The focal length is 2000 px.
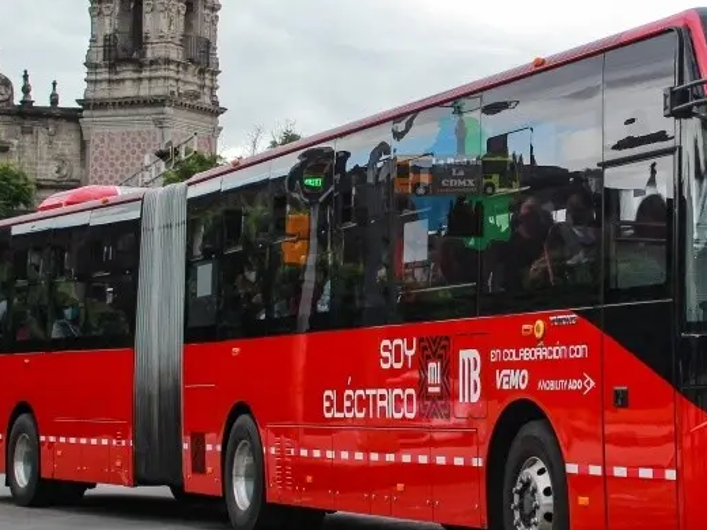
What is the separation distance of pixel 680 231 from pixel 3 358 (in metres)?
15.2

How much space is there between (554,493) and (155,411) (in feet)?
29.0

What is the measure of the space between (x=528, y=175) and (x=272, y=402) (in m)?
5.21

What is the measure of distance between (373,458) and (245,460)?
3.24 metres

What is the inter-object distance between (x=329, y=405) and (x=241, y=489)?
2462 mm

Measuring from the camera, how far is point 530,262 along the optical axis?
44.7ft

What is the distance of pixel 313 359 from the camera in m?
17.4

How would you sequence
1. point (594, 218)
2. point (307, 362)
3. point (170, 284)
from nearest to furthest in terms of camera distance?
point (594, 218) < point (307, 362) < point (170, 284)

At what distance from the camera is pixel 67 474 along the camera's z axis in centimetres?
2377

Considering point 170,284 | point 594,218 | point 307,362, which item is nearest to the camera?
point 594,218

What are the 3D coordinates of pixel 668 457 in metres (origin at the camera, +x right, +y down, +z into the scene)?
(1.87, 1.14, 11.85)

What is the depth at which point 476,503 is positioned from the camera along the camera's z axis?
14.2 metres

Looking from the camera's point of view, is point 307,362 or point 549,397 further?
point 307,362

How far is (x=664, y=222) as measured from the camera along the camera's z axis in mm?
11972

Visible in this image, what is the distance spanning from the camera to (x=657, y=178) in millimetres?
12133

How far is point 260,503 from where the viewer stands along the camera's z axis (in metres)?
18.5

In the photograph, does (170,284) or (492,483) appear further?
(170,284)

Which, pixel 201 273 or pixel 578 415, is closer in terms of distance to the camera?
pixel 578 415

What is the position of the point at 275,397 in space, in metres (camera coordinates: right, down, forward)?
(-0.70, 1.20, 18.18)

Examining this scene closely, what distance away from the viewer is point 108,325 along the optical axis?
22.6 metres

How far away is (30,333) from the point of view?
81.5 feet

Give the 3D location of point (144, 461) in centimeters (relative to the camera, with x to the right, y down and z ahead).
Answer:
(-221, 208, 2150)

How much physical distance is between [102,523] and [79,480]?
6.13 feet
